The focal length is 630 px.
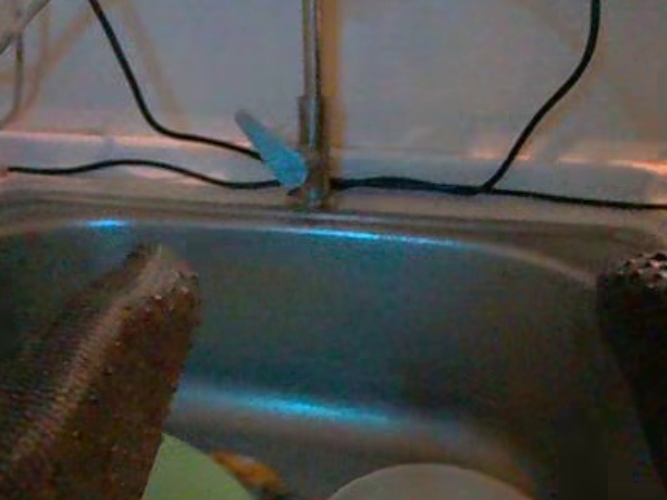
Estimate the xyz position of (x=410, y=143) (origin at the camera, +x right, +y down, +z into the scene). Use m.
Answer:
(0.068, -0.093, 0.543)

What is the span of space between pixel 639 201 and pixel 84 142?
1.625 ft

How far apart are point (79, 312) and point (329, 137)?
17.40 inches

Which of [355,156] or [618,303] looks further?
[355,156]

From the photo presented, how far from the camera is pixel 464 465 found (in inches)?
18.50

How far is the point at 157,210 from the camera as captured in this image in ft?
1.680

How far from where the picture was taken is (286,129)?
1.776 ft

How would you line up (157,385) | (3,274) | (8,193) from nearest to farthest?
(157,385) < (3,274) < (8,193)

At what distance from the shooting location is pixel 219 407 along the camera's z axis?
1.711 feet

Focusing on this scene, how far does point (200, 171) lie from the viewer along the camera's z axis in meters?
0.564

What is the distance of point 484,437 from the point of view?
1.549 ft

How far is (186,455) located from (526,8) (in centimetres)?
42.9

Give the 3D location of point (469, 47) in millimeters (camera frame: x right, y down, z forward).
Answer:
(111, -164, 494)

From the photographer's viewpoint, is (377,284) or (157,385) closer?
(157,385)

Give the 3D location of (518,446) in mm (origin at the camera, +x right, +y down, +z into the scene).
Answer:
(136, 143, 454)

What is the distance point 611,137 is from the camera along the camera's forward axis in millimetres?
510

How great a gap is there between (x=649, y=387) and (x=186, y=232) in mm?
445

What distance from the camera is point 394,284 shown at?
480 mm

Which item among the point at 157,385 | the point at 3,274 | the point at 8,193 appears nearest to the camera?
the point at 157,385

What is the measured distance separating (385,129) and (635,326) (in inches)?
18.46

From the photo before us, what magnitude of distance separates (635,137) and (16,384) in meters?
0.538

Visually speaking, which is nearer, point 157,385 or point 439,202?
point 157,385

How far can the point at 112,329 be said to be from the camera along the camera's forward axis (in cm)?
7.0
